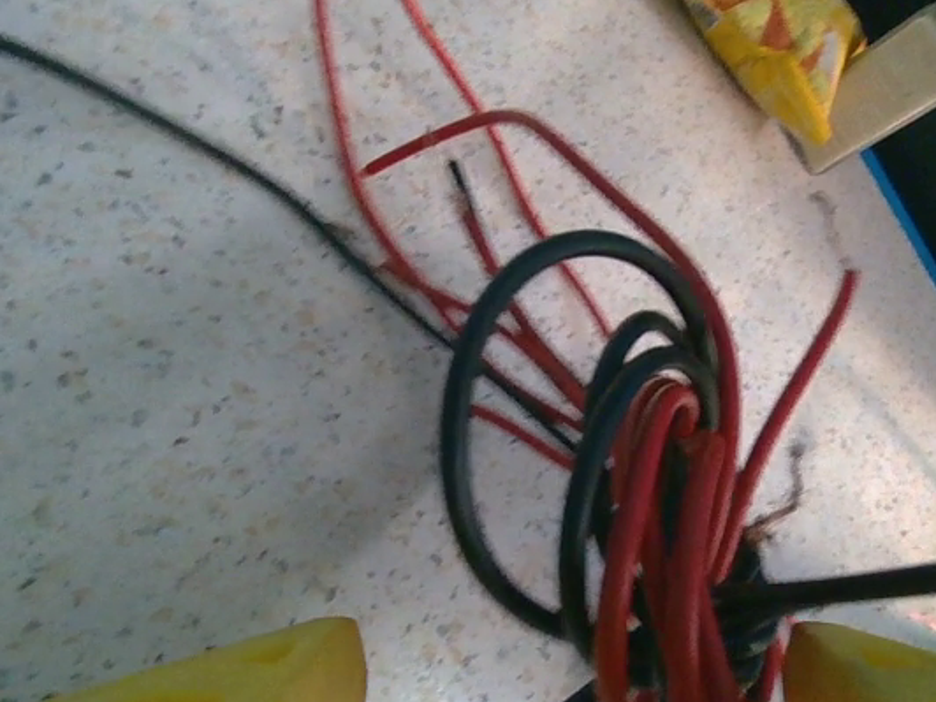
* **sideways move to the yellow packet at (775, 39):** Right: 9.3 cm
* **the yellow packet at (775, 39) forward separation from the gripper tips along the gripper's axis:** 29.9 cm
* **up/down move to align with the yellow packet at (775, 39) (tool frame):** Up: 8.2 cm
